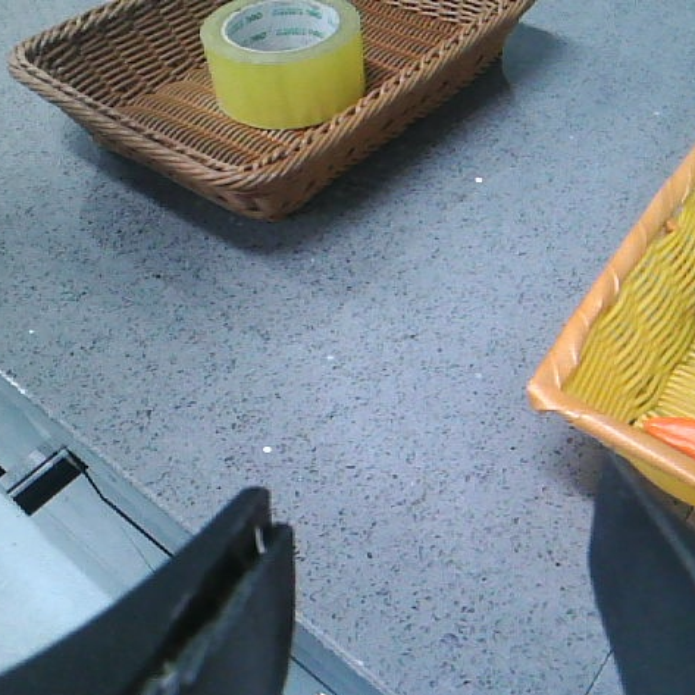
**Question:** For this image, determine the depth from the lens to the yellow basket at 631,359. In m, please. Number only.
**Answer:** 0.34

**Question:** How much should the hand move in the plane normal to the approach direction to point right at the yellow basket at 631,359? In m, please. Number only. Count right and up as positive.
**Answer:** 0.09, -0.06

